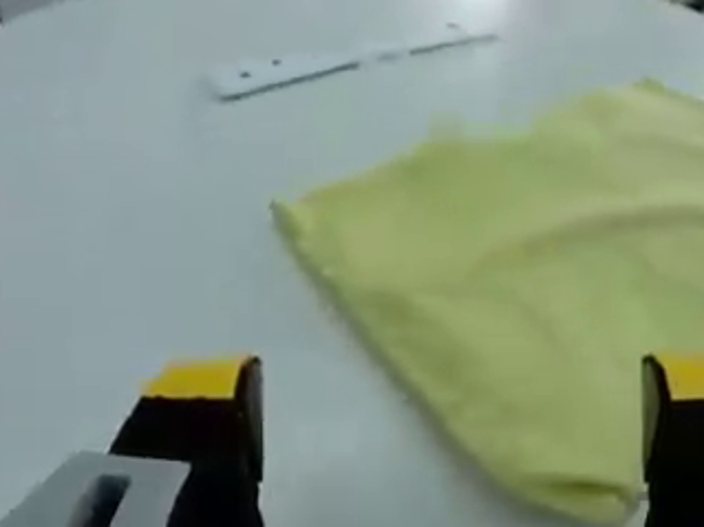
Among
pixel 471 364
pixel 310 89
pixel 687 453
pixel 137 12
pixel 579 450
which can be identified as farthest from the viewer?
pixel 137 12

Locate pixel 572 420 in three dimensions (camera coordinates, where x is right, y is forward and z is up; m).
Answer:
(0.079, 0.158, -0.064)

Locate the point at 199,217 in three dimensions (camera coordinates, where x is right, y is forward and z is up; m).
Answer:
(-0.087, 0.255, 0.023)

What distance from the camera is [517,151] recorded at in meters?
0.28

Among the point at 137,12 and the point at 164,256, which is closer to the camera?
the point at 164,256

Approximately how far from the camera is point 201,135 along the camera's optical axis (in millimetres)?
314

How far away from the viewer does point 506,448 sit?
0.15 m

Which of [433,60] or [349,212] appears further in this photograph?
[433,60]

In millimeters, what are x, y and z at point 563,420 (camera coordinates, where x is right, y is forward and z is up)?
(76, 159, -63)

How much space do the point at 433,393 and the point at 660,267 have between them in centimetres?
13.6

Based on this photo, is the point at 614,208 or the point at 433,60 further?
the point at 433,60

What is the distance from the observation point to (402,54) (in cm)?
39.4

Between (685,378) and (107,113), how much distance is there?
16.22 inches

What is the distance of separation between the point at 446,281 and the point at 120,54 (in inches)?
17.49

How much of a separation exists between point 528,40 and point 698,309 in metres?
0.35

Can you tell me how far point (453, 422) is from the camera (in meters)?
0.17

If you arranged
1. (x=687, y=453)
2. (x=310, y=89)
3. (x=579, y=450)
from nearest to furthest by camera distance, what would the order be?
(x=687, y=453)
(x=579, y=450)
(x=310, y=89)

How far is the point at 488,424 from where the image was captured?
0.533 ft

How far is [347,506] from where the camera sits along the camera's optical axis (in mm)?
151

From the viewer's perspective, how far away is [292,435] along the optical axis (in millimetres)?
171

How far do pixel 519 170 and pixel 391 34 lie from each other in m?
0.25

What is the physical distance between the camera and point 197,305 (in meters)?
0.21

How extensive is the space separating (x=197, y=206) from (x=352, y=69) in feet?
0.65
